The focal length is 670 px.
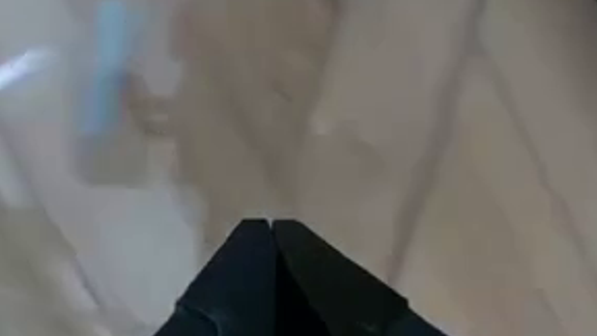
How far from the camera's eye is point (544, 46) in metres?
0.198

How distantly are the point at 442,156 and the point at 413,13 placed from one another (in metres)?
0.041

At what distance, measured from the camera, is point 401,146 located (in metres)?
0.199

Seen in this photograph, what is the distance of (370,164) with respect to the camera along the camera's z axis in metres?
0.199

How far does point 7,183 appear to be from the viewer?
0.626 feet

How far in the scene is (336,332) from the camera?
70 mm

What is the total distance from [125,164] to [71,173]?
0.054 feet

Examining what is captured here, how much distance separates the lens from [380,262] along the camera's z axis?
0.205m

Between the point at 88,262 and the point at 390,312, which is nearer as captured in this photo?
the point at 390,312

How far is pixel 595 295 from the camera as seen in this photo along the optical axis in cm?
21.2

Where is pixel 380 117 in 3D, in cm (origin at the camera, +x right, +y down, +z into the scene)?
(2.2, -1.5, 19.7)

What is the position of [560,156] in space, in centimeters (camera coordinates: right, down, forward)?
(7.3, -0.4, 20.4)

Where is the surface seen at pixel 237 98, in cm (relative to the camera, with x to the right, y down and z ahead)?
(-1.8, -2.0, 19.3)

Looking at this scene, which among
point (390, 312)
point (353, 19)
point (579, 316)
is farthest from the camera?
point (579, 316)

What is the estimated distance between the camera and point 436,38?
0.638 feet

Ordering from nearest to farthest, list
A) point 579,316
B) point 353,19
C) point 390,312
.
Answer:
point 390,312 → point 353,19 → point 579,316

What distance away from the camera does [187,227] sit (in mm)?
198

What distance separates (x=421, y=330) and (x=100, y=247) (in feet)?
0.470

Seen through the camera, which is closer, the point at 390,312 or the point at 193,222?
the point at 390,312

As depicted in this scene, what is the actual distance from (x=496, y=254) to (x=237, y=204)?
7.6cm

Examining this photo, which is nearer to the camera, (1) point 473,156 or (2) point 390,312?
(2) point 390,312

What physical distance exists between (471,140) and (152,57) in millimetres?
94
